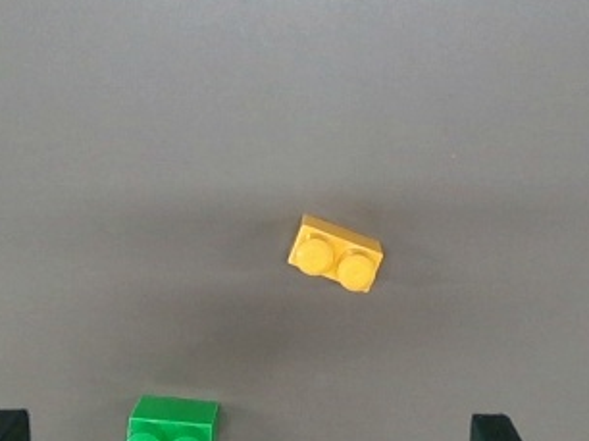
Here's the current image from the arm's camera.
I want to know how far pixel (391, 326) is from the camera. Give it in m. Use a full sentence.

The z-distance from the camera to pixel (391, 326) is 0.586 metres.

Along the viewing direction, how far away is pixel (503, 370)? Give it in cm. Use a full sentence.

Seen from the camera, pixel (503, 370) lies at a depth of 59.3 centimetres.

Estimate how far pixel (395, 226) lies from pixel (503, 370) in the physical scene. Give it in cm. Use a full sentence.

The direct distance between pixel (503, 370) and pixel (395, 226) works out to 14.4 centimetres.

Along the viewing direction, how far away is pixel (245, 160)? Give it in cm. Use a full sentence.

Pixel (245, 160) is at a depth of 55.9 centimetres.

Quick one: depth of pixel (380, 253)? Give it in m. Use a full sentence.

Pixel (380, 253) is at a depth of 0.534 metres.

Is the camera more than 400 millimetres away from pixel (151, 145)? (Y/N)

Y

